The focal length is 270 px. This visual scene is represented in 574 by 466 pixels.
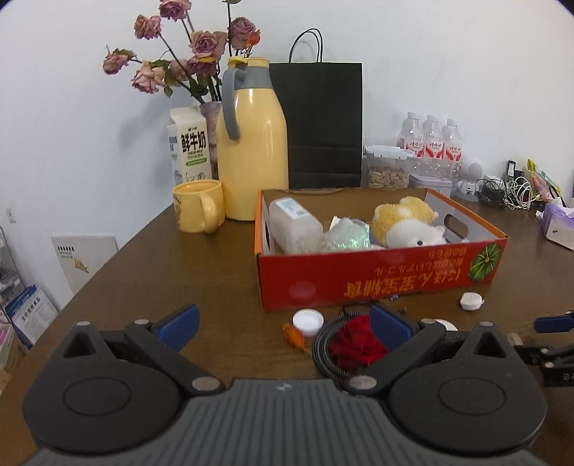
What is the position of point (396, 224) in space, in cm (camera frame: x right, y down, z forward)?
(14.1, -2.0, 31.9)

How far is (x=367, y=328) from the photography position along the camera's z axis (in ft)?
0.667

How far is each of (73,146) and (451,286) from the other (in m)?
1.126

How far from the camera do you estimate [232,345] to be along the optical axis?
0.237 m

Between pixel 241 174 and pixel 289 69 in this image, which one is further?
pixel 289 69

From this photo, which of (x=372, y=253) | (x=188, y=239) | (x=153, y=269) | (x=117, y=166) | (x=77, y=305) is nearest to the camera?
(x=372, y=253)

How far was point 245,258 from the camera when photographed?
384 mm

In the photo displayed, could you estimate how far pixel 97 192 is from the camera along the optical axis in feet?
2.534

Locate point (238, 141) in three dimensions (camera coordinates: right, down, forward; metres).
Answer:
(-0.082, -0.171, 0.443)

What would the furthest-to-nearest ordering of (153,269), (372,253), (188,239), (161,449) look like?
(188,239)
(153,269)
(372,253)
(161,449)

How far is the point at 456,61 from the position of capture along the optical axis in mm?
530

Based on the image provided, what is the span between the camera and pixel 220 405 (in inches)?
1.98

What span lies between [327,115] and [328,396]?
591mm

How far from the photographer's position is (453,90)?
1.878ft

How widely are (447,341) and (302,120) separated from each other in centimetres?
57.2

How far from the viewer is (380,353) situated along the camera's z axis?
18.7cm

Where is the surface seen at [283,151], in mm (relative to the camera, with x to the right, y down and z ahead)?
(-2, -168, 495)

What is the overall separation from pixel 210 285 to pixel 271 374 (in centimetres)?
15.5

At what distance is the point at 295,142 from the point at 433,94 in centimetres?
43.5

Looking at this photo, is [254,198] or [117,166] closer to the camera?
[254,198]

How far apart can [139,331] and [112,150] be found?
86.8cm

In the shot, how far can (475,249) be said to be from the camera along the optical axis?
26.3cm

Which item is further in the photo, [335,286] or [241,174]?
[241,174]
